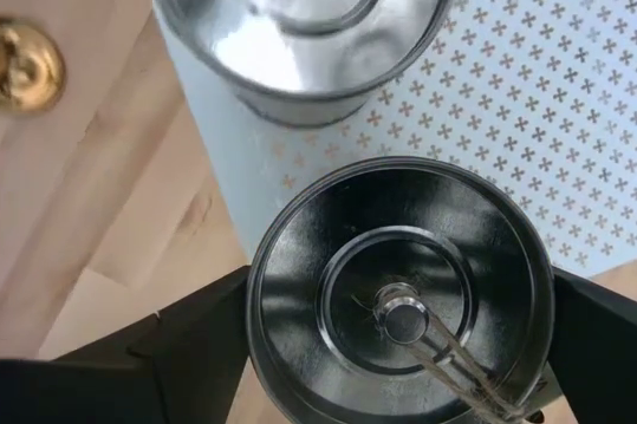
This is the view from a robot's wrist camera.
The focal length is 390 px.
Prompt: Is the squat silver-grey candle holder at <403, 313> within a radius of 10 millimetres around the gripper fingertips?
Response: no

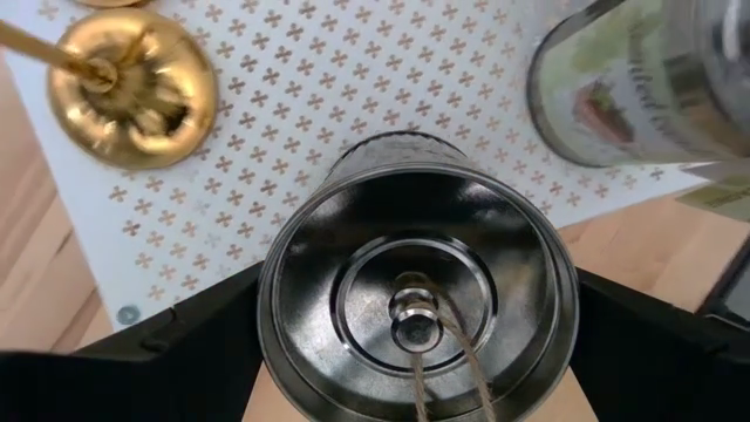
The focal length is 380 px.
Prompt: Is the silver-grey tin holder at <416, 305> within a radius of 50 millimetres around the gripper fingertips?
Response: yes

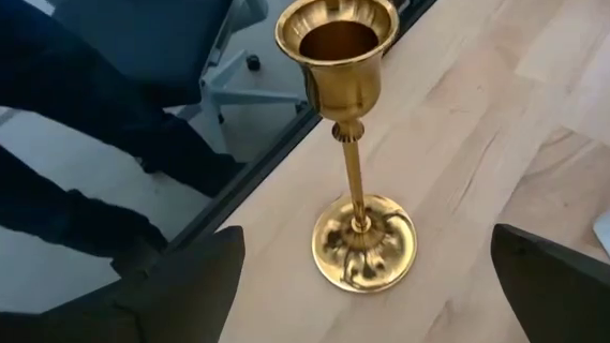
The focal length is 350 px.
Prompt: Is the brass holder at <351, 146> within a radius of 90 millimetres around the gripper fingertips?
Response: yes

